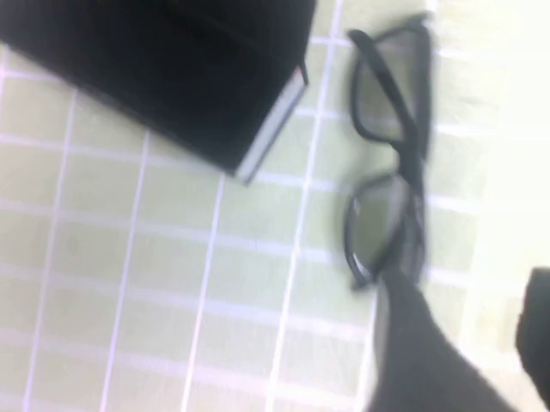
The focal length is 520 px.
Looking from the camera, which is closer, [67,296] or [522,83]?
[522,83]

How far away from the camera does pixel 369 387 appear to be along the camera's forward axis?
0.963 ft

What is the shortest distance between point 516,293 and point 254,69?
0.599ft

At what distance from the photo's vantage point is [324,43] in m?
0.29

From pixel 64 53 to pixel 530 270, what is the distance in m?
0.27

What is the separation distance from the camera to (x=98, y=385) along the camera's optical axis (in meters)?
0.32

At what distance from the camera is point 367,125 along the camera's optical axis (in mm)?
292

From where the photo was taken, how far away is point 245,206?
30.4 cm

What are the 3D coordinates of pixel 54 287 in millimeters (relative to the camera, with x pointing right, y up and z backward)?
(-133, -43, -320)

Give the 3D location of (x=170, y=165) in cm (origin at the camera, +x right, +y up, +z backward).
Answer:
(-6.1, 3.1, -31.1)

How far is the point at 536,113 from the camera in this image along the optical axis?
0.28 metres

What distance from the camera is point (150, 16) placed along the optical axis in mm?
270

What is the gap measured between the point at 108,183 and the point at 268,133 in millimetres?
104

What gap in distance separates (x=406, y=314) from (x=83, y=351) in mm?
270

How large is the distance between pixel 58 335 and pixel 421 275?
0.716 feet

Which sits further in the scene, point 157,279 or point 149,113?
point 157,279

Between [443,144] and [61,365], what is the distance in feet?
0.85

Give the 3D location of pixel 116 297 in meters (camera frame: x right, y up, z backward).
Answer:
(-0.094, -0.048, -0.315)

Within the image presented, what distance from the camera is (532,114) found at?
0.913 ft

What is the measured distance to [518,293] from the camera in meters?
0.28
